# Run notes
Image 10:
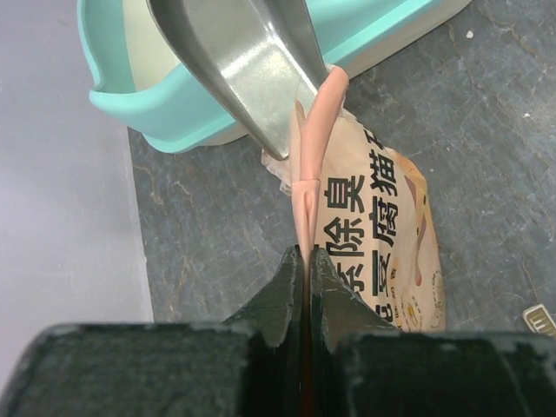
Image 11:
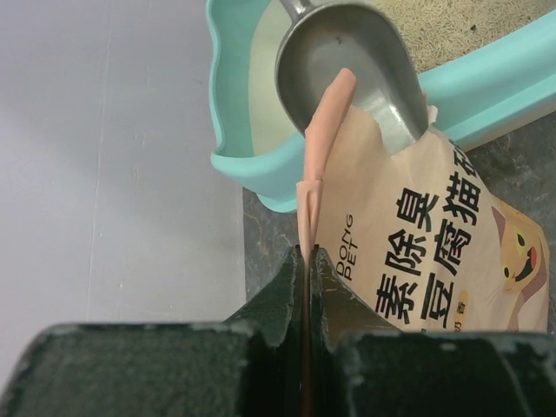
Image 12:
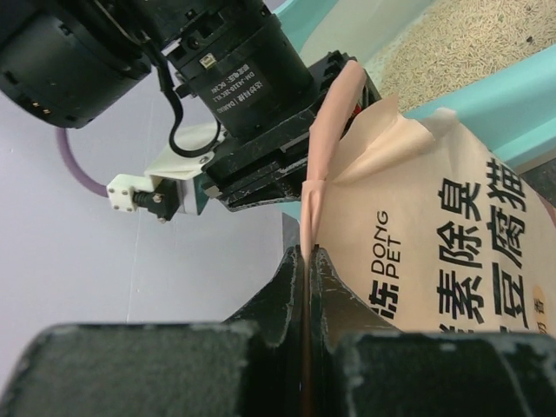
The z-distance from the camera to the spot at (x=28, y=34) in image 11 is 21.9 inches.
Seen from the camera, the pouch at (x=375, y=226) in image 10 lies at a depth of 7.3 inches.
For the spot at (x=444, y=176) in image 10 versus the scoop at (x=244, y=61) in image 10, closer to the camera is the scoop at (x=244, y=61) in image 10.
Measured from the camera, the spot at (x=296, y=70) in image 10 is 9.0 inches away.
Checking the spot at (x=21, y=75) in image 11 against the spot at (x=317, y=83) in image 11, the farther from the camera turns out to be the spot at (x=21, y=75) in image 11.
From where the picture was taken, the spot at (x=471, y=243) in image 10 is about 13.6 inches away.
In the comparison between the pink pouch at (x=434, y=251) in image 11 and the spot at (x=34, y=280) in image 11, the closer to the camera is the pink pouch at (x=434, y=251) in image 11.
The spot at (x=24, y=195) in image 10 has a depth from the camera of 21.8 inches.
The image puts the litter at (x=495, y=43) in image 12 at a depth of 14.5 inches.
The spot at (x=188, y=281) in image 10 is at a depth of 23.0 inches.
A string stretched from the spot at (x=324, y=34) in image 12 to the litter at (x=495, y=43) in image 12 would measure 9.8 inches.
